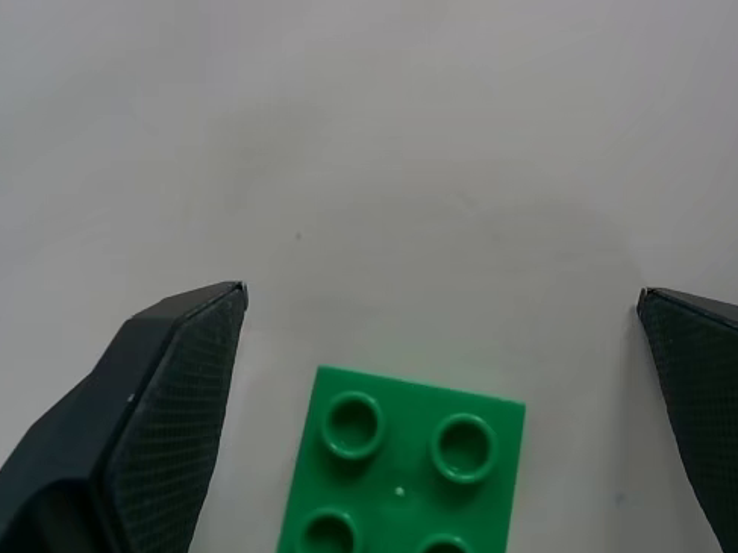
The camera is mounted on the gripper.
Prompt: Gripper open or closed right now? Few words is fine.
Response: It's open.

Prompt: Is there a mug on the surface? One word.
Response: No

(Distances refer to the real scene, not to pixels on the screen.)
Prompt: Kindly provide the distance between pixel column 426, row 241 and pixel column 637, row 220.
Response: 0.038 m

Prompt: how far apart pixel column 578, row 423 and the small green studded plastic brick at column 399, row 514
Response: 0.036 m

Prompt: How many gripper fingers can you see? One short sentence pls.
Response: Two gripper fingers are visible.

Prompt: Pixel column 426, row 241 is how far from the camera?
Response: 0.111 m

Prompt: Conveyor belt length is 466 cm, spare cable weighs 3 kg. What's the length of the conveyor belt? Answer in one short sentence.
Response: The conveyor belt is 466 cm long.

